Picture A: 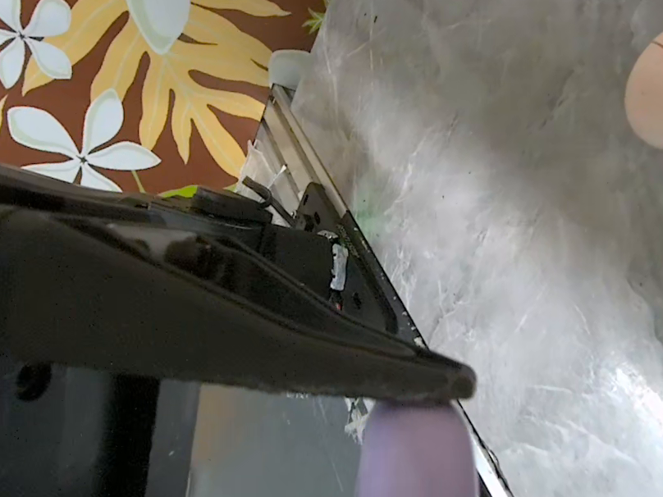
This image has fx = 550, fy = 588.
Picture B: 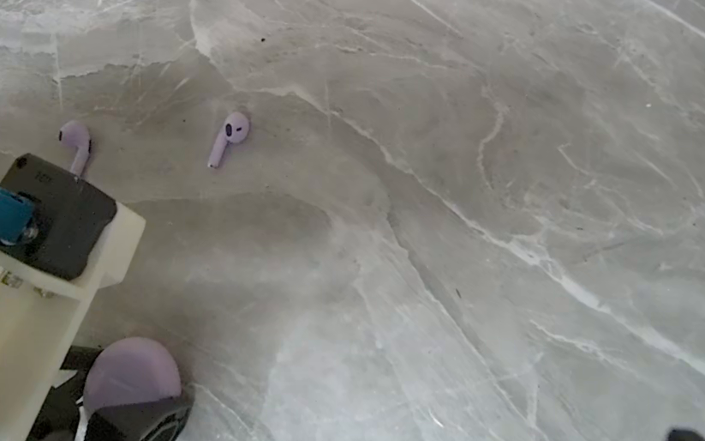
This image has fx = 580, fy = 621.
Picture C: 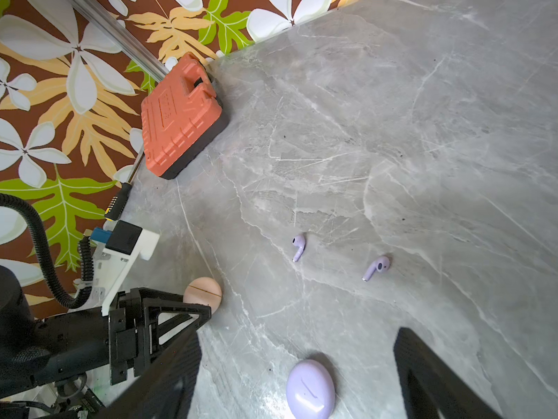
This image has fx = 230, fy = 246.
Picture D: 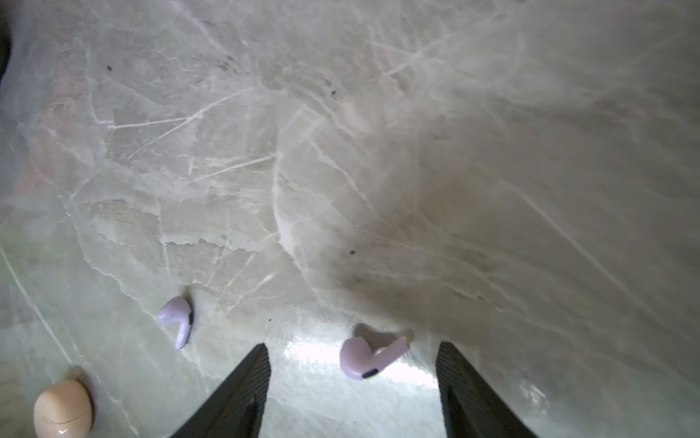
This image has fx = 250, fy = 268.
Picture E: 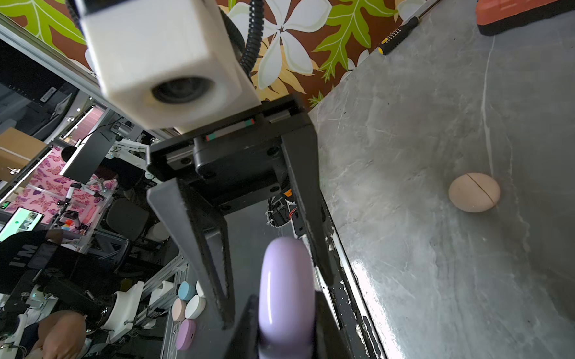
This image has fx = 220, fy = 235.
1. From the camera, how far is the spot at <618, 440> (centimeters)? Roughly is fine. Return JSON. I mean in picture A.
{"value_cm": 22}
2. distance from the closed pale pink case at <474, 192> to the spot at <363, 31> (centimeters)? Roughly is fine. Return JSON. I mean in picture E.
{"value_cm": 52}
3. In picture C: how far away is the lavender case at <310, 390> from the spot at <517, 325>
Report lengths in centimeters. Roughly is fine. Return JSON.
{"value_cm": 18}
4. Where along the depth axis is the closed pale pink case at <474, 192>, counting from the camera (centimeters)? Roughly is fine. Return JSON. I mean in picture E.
{"value_cm": 28}
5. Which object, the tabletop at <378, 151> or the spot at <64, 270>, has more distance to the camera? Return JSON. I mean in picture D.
{"value": "spot at <64, 270>"}
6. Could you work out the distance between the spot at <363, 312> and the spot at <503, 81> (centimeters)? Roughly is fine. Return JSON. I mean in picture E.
{"value_cm": 38}
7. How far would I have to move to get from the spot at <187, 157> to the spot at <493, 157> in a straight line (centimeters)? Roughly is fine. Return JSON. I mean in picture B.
{"value_cm": 17}
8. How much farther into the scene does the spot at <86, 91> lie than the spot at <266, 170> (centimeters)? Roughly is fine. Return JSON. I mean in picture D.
{"value_cm": 6}
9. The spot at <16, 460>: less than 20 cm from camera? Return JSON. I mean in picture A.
{"value": true}
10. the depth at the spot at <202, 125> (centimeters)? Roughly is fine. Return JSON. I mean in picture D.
{"value_cm": 15}
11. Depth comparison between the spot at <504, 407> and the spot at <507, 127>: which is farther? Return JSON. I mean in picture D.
{"value": "spot at <507, 127>"}
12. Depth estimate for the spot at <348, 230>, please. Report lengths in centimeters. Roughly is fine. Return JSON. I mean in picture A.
{"value_cm": 47}
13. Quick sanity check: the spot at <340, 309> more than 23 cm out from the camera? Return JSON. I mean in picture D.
{"value": false}
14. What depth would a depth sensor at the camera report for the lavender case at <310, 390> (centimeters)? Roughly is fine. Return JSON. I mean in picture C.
{"value_cm": 22}
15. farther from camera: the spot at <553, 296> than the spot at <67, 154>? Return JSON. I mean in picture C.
{"value": false}
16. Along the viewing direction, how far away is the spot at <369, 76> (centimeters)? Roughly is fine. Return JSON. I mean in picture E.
{"value_cm": 55}
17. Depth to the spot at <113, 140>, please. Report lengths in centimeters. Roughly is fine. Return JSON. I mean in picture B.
{"value_cm": 34}
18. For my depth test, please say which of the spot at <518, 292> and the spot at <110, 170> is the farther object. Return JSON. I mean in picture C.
{"value": "spot at <110, 170>"}
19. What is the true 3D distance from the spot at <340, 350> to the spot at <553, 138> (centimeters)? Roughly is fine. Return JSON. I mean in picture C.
{"value_cm": 27}
